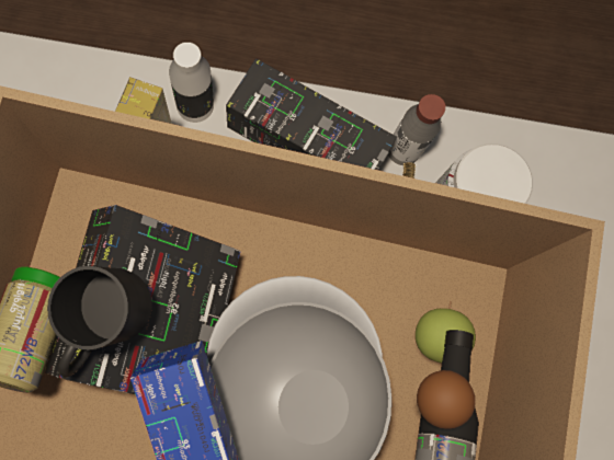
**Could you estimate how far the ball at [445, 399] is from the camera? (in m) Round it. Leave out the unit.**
0.67

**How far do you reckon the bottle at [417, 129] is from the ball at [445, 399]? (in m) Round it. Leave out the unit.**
0.31

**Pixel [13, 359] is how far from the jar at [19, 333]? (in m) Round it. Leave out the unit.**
0.03

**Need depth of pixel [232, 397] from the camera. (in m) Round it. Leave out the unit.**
0.74

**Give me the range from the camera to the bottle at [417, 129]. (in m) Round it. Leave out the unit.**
0.80

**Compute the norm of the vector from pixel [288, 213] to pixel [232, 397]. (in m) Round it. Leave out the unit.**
0.23

